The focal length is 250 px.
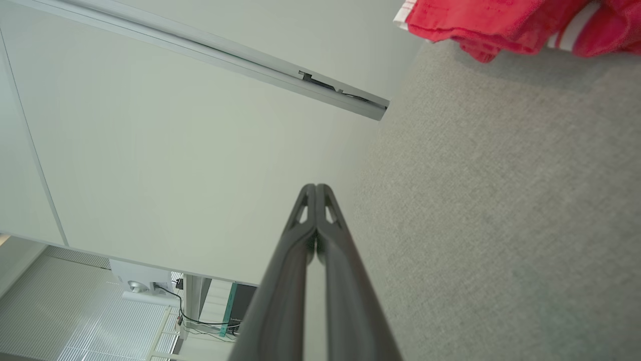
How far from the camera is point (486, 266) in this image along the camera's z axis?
0.152 metres

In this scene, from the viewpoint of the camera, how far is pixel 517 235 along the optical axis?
13.9 centimetres

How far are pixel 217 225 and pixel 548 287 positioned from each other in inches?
38.76

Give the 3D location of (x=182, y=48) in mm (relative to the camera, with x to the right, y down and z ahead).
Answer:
(-328, -309, 583)

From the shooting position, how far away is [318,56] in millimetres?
597

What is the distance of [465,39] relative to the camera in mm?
152

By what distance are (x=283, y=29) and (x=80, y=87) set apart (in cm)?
57.2

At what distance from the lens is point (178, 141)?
0.733m

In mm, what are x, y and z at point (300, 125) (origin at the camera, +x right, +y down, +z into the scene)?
(-53, -147, 704)

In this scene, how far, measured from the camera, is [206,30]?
22.08 inches

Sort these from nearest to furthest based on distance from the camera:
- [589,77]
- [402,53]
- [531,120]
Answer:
[589,77], [531,120], [402,53]

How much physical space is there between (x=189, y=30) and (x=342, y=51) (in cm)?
36.1

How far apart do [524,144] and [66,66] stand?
3.068ft

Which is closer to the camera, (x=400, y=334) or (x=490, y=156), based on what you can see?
(x=490, y=156)

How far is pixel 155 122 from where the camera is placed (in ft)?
2.281

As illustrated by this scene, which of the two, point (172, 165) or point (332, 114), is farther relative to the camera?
point (172, 165)

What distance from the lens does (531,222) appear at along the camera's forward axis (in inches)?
5.26

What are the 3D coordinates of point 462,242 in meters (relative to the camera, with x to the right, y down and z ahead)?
(0.102, 0.047, 0.172)

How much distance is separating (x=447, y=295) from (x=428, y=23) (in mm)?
199

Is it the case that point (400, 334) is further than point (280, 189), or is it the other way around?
point (280, 189)

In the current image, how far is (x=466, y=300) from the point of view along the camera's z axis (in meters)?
0.158

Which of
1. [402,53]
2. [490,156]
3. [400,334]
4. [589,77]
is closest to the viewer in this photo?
[589,77]

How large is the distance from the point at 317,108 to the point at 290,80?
0.100 meters
